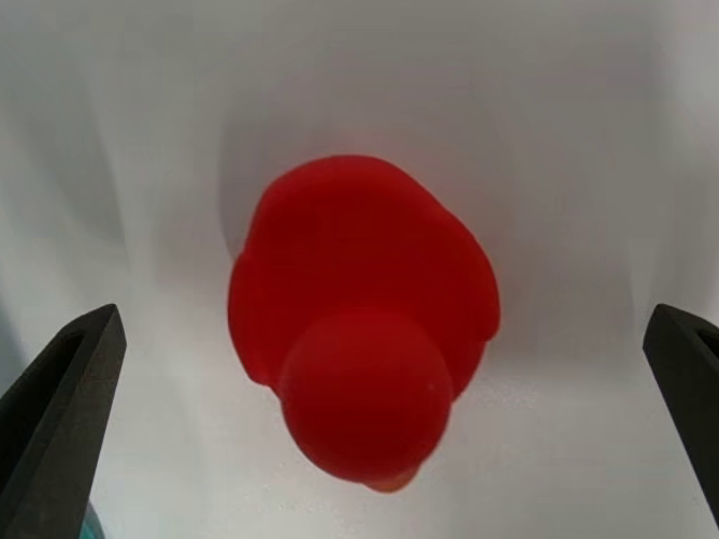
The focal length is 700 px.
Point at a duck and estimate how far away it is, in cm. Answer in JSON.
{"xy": [364, 318], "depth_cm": 10.4}
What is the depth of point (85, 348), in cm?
10.4
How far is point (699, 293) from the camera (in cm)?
13.0
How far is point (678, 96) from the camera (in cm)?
12.0
